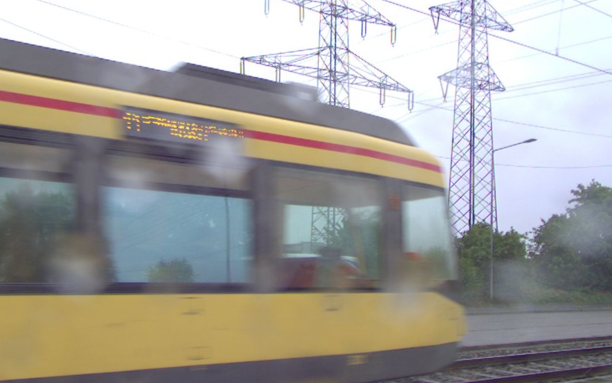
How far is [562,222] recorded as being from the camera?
1679 inches

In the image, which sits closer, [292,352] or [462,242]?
[292,352]

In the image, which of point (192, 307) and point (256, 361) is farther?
point (256, 361)

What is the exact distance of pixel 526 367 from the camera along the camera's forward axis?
35.4 ft

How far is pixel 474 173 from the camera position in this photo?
27.4 ft

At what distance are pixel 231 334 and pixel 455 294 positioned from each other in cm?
337

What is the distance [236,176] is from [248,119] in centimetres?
60

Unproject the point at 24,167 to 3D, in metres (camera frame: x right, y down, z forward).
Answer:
(-3.26, -0.29, 6.56)

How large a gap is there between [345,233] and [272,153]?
118cm

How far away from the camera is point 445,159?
25.7 ft

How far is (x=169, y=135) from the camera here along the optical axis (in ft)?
17.7

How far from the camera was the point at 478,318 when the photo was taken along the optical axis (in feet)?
26.5

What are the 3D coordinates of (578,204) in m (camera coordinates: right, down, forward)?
(18.35, 1.04, 43.87)

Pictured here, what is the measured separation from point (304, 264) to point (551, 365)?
7050 mm

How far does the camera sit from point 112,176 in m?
7.29

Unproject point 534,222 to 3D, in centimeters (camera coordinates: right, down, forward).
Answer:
(1570, 223, 4429)

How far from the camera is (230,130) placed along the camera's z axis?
5830 mm

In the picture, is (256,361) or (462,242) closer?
(256,361)

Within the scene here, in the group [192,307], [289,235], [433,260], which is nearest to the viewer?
[192,307]

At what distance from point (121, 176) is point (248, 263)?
249 cm

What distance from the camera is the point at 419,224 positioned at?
23.5 feet

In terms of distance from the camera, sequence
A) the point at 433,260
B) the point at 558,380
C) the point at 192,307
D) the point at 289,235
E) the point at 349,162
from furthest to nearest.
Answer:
the point at 558,380 → the point at 433,260 → the point at 349,162 → the point at 289,235 → the point at 192,307

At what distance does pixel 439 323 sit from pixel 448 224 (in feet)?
3.93
